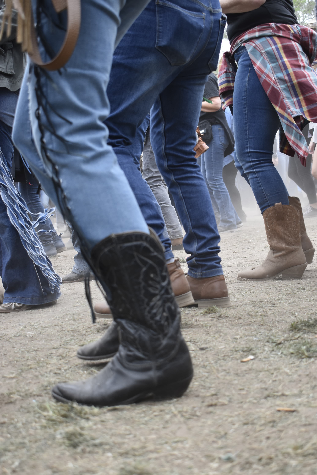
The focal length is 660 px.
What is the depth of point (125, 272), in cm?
126.4
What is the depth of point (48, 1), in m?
1.269
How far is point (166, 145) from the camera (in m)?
2.004
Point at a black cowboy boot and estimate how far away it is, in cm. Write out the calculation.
Position in the image: (137, 325)
Edge pixels: (133, 402), (140, 232)
Span in the image = √((140 - 133)² + (402 - 232)²) = 170 px
Actual span ≈ 33.3 cm
Depth = focal length × actual span / span in the image = 660 × 33.3 / 170 = 129.3 cm
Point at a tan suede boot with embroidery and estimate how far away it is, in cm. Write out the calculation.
Position in the image: (280, 246)
Edge pixels: (272, 278), (290, 205)
Span in the image = √((290 - 272)² + (278 - 205)²) = 75 px
Actual span ≈ 27.2 cm
Depth = focal length × actual span / span in the image = 660 × 27.2 / 75 = 239.4 cm
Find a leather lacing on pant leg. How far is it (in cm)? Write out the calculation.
Position in the image: (56, 171)
Edge pixels: (33, 67), (94, 321)
Span in the image = √((94 - 33)² + (321 - 67)²) = 261 px
Actual span ≈ 51.1 cm
Depth = focal length × actual span / span in the image = 660 × 51.1 / 261 = 129.2 cm
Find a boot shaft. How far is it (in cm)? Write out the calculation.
Position in the image: (139, 292)
Edge pixels: (119, 234), (161, 356)
Span in the image = √((161 - 119)² + (356 - 234)²) = 129 px
Actual span ≈ 25.3 cm
Depth = focal length × actual span / span in the image = 660 × 25.3 / 129 = 129.4 cm
